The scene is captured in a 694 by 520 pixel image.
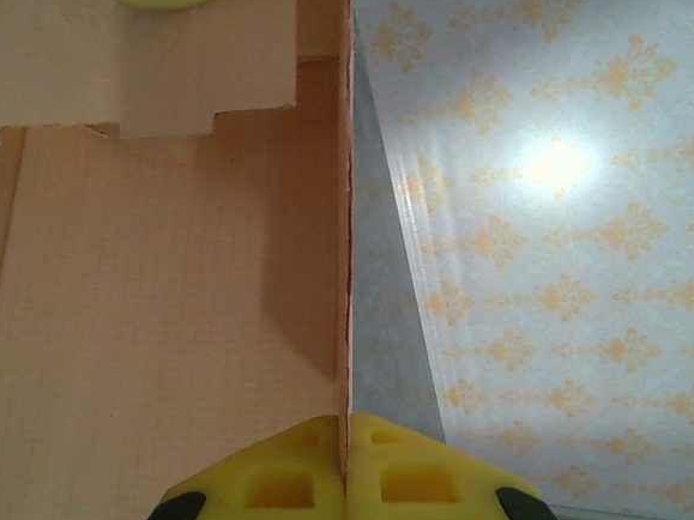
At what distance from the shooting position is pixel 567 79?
0.398 m

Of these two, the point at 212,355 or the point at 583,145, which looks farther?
the point at 583,145

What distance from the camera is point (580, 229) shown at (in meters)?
0.455

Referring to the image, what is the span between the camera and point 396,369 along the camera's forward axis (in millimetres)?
464

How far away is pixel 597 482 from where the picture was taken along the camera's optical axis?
1.974 feet

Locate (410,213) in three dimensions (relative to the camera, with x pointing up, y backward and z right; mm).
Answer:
(49, -503, 68)

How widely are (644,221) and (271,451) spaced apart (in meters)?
0.466

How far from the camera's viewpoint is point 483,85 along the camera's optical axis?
42.0 centimetres

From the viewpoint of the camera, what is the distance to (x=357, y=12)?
0.423m

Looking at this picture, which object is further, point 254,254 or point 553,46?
point 553,46

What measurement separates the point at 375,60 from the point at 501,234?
213mm

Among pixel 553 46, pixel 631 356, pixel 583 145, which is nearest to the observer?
pixel 553 46

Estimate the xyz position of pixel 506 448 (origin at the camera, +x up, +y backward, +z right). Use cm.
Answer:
(-25.2, -62.3, 21.3)

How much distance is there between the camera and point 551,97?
16.08 inches

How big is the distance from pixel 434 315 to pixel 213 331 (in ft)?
1.503

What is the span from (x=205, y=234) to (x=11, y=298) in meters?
0.059

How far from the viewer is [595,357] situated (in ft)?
1.699
